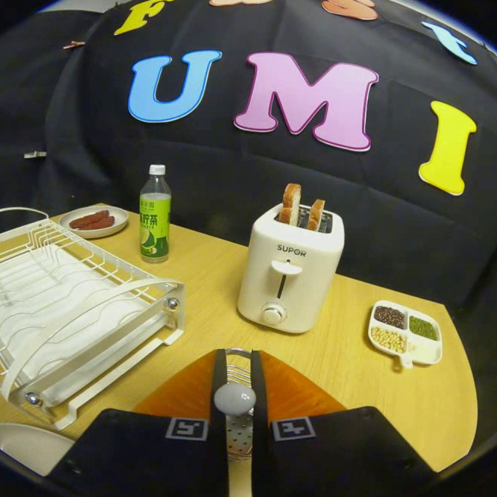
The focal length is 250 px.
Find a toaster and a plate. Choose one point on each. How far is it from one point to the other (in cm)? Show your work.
Toaster: at (294, 253), depth: about 28.9 cm
Plate: at (85, 232), depth: about 48.2 cm
Offset across the image: about 42.0 cm
Depth offset = 48.2 - 28.9 = 19.3 cm
Total distance = sqrt(offset across the image^2 + depth offset^2) = sqrt(42.0^2 + 19.3^2) = 46.2 cm
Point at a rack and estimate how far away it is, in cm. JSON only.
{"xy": [64, 338], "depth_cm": 24.4}
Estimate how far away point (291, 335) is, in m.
0.34
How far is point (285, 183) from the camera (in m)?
0.59
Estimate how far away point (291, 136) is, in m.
0.53
